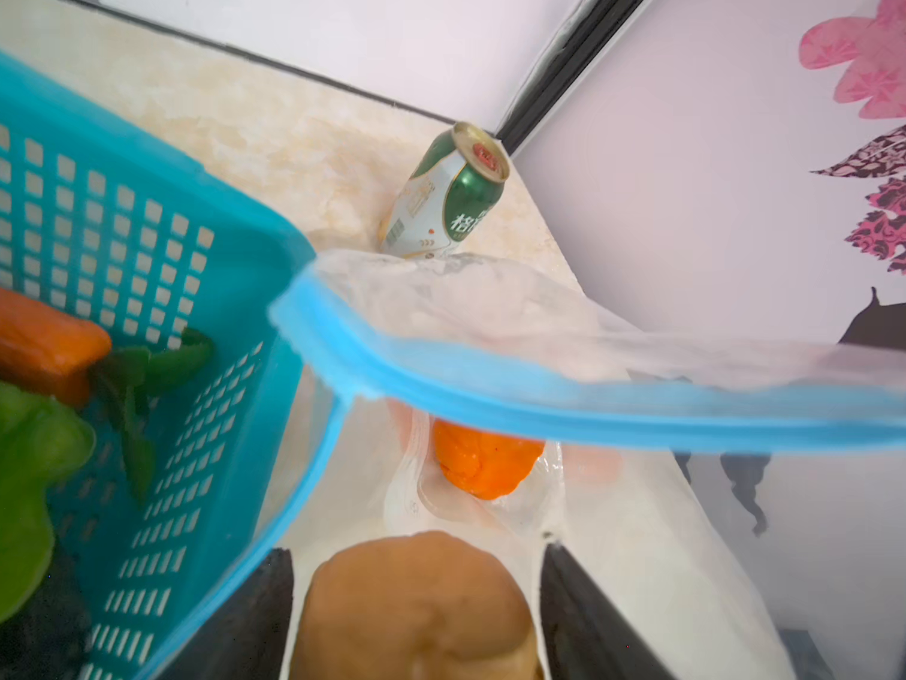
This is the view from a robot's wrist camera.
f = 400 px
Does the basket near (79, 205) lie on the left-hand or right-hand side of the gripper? From what I can see, left.
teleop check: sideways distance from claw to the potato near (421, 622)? Looks like 0.3 centimetres right.
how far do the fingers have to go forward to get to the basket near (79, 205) 11.1 centimetres ahead.
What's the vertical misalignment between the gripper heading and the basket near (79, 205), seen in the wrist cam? The basket near (79, 205) is 6.1 centimetres up.
